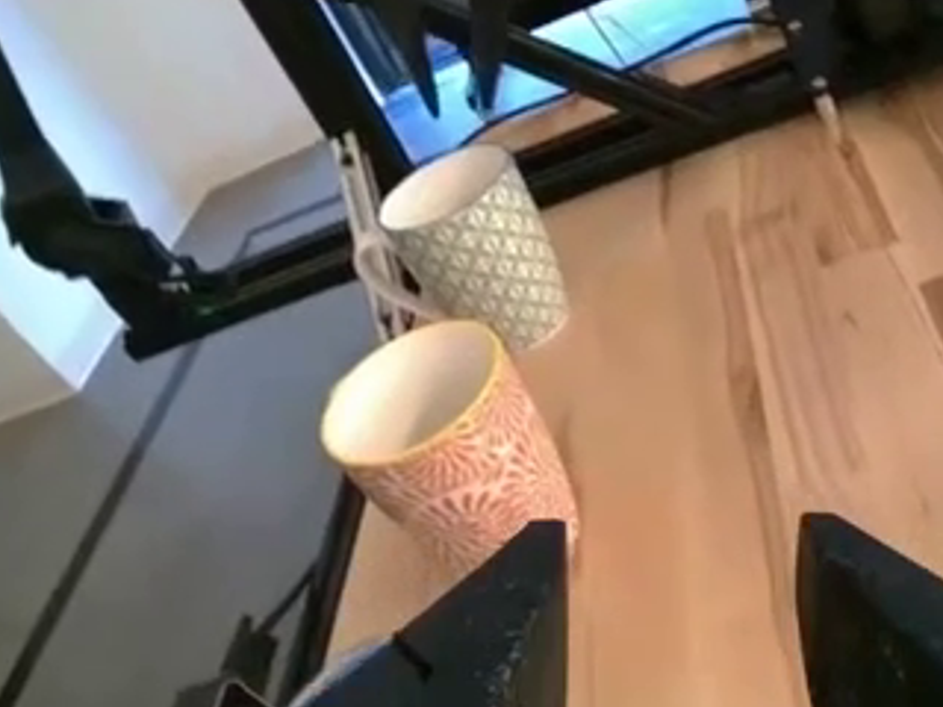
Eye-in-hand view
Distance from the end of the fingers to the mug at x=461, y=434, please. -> 271 millimetres
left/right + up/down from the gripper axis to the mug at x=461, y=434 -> 62 millimetres left; 90 millimetres down
